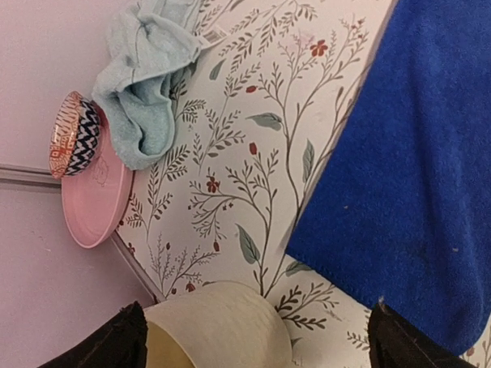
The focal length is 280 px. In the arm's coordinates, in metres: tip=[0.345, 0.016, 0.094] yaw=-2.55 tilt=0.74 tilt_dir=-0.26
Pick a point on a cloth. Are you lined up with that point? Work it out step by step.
Cloth: at (409, 221)
Going straight down, the gripper lands at: (326, 275)
Error right in the image ≈ 0.050 m
Error up in the image ≈ 0.034 m
Image right, in the arm's axes = (cos(yaw), sin(yaw)) = (cos(-2.55), sin(-2.55)) = (-0.830, -0.558)
Image up, in the arm's axes = (-sin(yaw), cos(yaw)) = (0.558, -0.830)
Move = error right * image right + error up * image up = 0.050 * (-0.830, -0.558) + 0.034 * (0.558, -0.830) = (-0.023, -0.056) m
New position = tip + move = (0.345, 0.016) + (-0.023, -0.056) = (0.322, -0.040) m
Distance to move = sqrt((-0.023)^2 + (-0.056)^2) = 0.061 m
Lined up (within 0.02 m)? 0.061 >= 0.02, so no
